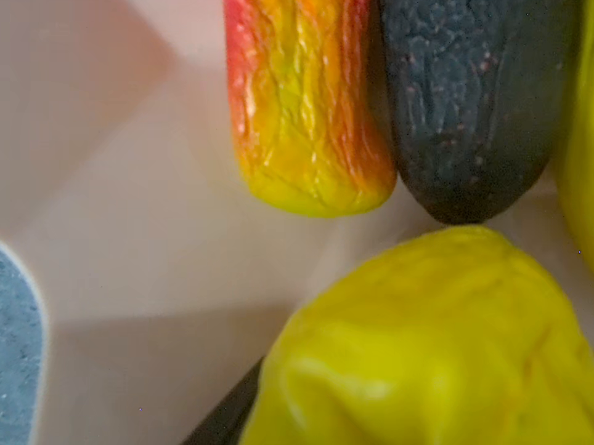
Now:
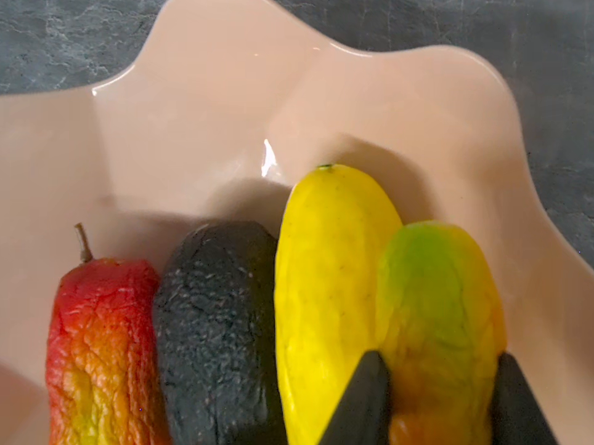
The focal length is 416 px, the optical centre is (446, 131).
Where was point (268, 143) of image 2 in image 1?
out of view
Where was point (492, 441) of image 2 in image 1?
on the gripper
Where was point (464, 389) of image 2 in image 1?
moved
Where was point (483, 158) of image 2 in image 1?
out of view
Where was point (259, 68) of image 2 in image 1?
out of view
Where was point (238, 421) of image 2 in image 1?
[530, 109]
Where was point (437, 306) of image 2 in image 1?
moved
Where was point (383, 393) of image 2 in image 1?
on the gripper
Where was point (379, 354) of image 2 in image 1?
on the gripper
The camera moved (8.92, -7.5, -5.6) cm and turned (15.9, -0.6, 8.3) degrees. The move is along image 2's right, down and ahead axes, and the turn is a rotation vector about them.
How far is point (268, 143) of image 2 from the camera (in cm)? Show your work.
Match in image 1: out of view, so can't triangulate
Depth ≈ 17.6 cm
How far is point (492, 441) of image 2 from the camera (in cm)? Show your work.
Match in image 1: it moves with the camera, so can't triangulate
Depth ≈ 7.6 cm
